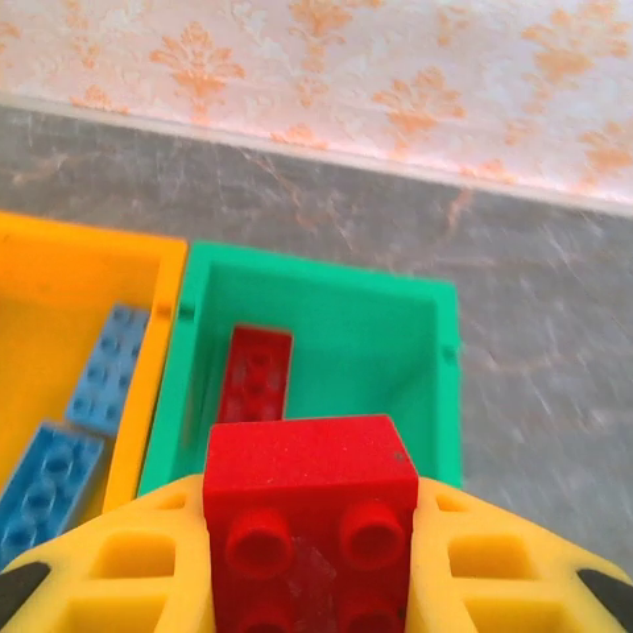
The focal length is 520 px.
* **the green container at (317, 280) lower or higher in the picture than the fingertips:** Higher.
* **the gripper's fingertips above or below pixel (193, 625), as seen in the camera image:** Above.
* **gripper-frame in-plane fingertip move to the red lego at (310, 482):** 0.0cm to the right; 1.9cm up.
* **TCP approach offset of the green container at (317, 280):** 14.3cm.
